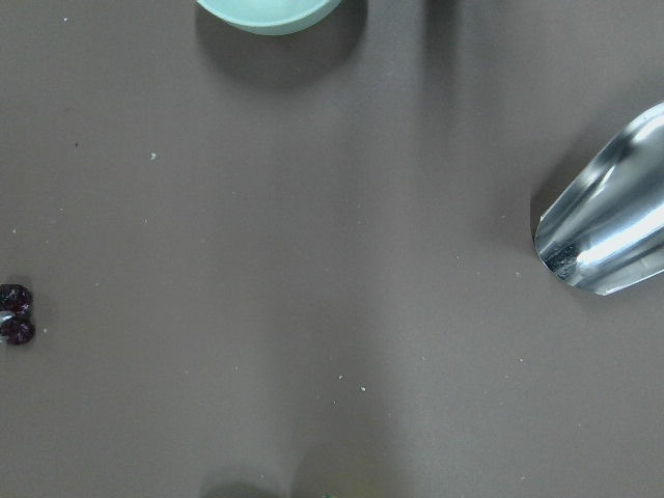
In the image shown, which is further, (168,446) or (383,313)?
(168,446)

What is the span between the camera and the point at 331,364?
36.7 centimetres

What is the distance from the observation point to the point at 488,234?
351 mm

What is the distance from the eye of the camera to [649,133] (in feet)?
1.018

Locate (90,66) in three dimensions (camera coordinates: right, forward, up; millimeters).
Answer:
(-197, 390, 147)

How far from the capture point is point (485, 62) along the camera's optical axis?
35.0cm

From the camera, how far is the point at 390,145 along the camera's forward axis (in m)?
0.359

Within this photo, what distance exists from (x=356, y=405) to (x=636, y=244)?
22.5 cm

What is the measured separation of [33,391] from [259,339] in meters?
0.201

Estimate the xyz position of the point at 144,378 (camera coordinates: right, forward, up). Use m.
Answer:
(-0.152, 0.387, -0.106)

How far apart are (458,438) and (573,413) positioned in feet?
0.275

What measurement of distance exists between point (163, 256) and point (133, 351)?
0.081m

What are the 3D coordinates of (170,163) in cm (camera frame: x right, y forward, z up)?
(-13.0, 38.2, 6.7)

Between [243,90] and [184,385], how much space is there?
0.238 m

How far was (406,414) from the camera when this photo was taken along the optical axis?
14.19 inches

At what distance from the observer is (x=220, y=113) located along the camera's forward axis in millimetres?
376

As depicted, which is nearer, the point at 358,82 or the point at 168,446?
the point at 358,82

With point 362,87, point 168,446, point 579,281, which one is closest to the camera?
point 579,281

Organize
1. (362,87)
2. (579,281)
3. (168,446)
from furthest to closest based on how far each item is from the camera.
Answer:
(168,446) > (362,87) > (579,281)

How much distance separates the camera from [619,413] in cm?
34.1

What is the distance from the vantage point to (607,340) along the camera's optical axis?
0.341 metres

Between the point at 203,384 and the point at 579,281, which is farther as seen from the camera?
the point at 203,384

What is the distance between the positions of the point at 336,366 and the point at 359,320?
4.0 cm
